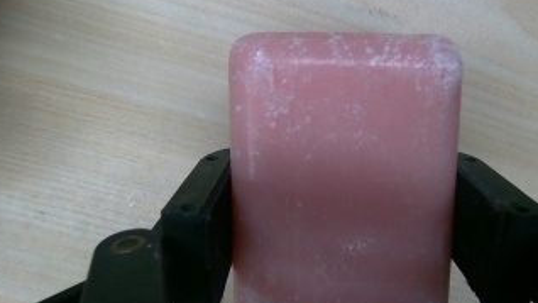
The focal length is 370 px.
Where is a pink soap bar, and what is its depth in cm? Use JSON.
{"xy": [347, 97], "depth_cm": 7.4}
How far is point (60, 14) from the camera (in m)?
0.12
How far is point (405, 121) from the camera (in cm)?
7.5
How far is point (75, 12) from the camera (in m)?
0.12
